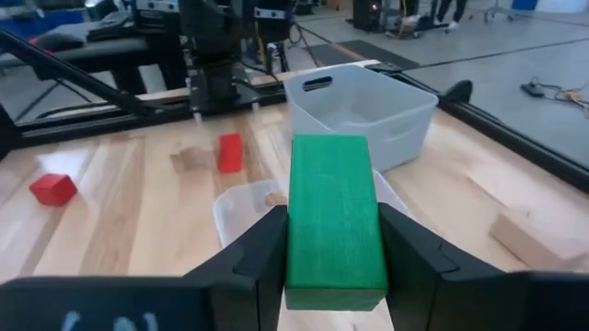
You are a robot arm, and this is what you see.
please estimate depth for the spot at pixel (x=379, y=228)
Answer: About 3.6 inches.
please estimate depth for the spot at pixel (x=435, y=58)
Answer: About 132.2 inches.
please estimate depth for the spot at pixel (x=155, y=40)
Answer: About 32.1 inches.
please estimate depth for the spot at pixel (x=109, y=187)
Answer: About 15.4 inches.
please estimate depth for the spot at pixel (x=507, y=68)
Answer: About 119.2 inches.
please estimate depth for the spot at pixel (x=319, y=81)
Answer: About 19.6 inches.
